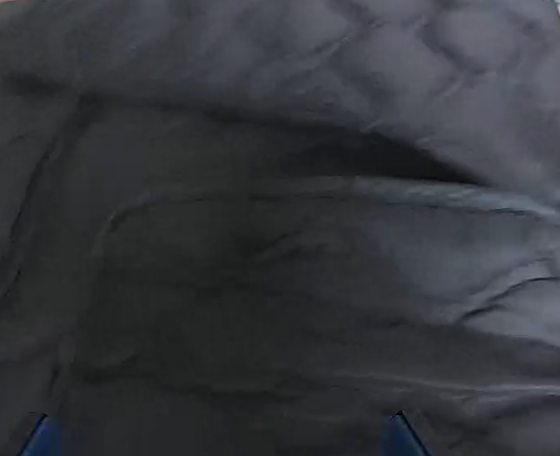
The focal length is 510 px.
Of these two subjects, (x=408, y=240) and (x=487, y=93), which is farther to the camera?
(x=487, y=93)

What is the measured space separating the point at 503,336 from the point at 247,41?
21.0 centimetres

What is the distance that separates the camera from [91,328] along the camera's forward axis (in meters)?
0.18

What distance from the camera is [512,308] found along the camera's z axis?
181 millimetres

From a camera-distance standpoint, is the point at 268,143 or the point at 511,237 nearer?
the point at 511,237

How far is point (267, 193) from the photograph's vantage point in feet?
0.70

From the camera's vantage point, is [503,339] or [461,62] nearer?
[503,339]

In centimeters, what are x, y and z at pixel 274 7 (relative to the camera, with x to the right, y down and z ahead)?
(-0.1, -14.3, 31.5)

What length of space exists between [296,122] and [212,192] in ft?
0.21

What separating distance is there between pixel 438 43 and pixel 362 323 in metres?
0.20

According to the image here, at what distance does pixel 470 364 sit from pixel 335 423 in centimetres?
5.4

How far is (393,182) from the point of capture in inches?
8.44

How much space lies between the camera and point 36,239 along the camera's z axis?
220 mm

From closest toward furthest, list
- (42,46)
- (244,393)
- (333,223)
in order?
(244,393) → (333,223) → (42,46)

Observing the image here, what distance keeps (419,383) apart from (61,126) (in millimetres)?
223

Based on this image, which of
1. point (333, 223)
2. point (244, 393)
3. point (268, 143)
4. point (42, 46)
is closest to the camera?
point (244, 393)

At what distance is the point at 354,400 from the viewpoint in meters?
0.16

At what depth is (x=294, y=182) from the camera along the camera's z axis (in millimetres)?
217

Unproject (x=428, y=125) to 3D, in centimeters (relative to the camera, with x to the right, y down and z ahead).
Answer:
(7.3, -5.0, 24.1)

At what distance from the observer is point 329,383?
0.549ft

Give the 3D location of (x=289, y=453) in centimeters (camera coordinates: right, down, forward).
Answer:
(0.4, 7.1, 15.2)

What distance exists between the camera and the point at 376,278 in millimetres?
190

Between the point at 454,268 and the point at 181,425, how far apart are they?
115 millimetres
